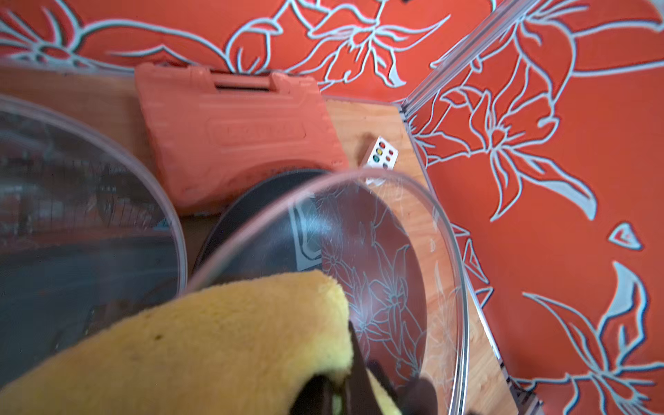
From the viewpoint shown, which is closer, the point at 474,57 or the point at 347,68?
the point at 347,68

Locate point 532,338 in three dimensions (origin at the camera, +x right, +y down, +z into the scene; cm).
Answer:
(44.1, 29.2, 52.3)

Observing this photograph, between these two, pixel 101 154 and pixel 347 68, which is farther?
pixel 347 68

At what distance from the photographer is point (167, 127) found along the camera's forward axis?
11.02 inches

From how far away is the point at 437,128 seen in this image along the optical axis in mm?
646

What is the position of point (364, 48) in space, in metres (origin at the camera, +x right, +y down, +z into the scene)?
(0.056, -0.282, 0.459)

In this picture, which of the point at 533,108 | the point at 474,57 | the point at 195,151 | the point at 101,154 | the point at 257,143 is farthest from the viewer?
the point at 474,57

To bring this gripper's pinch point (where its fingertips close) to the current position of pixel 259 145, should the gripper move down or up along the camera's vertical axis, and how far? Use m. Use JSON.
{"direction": "up", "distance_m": 0.124}

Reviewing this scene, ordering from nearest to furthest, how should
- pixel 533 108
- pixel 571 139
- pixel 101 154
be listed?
1. pixel 101 154
2. pixel 571 139
3. pixel 533 108

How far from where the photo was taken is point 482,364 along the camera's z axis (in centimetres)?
47.7

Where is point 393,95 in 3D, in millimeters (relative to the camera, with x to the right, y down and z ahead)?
(157, -270, 637)

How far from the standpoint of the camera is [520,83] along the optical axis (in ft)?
1.571

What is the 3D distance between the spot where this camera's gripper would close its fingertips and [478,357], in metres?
0.544

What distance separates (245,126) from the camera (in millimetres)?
332

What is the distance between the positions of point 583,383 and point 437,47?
71.7 centimetres

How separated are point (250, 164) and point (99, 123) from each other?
0.196 meters

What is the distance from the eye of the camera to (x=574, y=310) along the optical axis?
457mm

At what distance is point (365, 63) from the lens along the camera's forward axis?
497mm

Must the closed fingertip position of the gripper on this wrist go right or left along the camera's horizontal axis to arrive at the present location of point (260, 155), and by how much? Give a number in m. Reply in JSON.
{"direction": "left", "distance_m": 0.107}

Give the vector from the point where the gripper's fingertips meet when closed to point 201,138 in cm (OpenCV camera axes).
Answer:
(-17.1, -12.4, 20.0)

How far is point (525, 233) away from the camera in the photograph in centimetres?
50.8

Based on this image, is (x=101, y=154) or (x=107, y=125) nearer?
(x=101, y=154)

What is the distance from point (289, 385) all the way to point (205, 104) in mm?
342

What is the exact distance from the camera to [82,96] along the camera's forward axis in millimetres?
300

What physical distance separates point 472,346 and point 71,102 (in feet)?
2.488

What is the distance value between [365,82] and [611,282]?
0.594 meters

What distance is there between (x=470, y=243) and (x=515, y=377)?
0.312m
